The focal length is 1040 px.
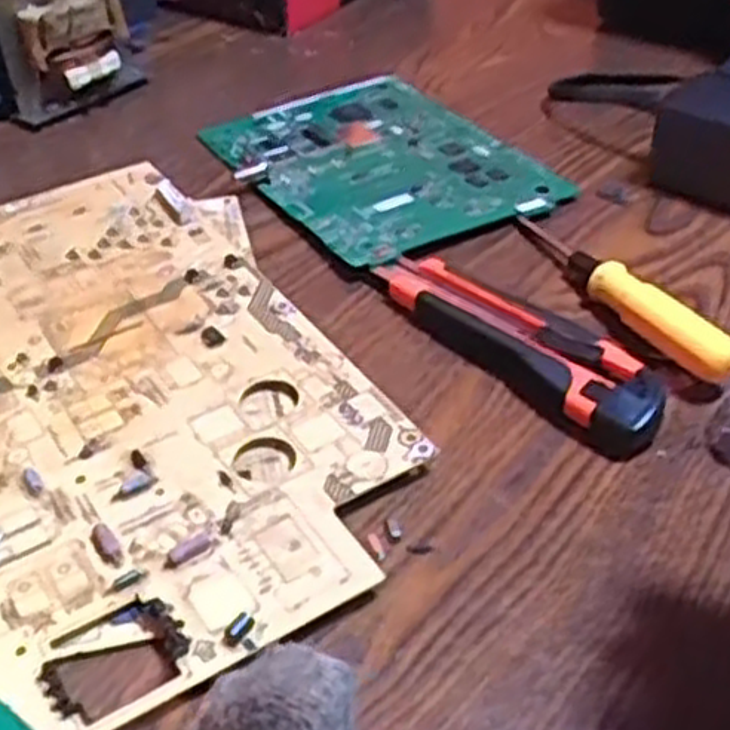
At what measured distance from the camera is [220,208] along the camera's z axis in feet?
1.812

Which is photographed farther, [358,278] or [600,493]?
[358,278]

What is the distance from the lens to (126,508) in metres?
0.382

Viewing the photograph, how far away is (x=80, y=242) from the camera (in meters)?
0.514

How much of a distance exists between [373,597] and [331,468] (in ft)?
0.181

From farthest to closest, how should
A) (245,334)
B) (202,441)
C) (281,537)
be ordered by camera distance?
1. (245,334)
2. (202,441)
3. (281,537)

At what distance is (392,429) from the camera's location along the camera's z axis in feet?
1.338

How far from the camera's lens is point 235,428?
16.24 inches

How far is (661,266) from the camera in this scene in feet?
1.669

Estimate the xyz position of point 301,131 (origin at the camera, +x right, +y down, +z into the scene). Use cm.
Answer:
(-3.8, -14.0, 61.8)

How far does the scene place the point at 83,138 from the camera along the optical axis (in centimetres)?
64.9

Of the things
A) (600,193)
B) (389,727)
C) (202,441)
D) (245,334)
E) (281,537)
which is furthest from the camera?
(600,193)

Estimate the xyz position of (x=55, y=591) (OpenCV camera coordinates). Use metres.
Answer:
(-0.104, 0.076, 0.354)

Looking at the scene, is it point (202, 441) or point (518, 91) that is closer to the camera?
point (202, 441)

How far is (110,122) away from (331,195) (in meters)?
0.179

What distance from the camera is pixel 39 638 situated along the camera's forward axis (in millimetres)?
340

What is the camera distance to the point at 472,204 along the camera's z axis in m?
0.541

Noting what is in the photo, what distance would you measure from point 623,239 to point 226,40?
35.6 cm

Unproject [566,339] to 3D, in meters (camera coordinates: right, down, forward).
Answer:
(0.085, -0.011, 0.438)

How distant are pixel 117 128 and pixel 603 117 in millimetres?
300

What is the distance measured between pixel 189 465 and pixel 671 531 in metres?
0.181

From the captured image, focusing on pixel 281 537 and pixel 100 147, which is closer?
pixel 281 537

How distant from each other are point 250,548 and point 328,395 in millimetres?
82
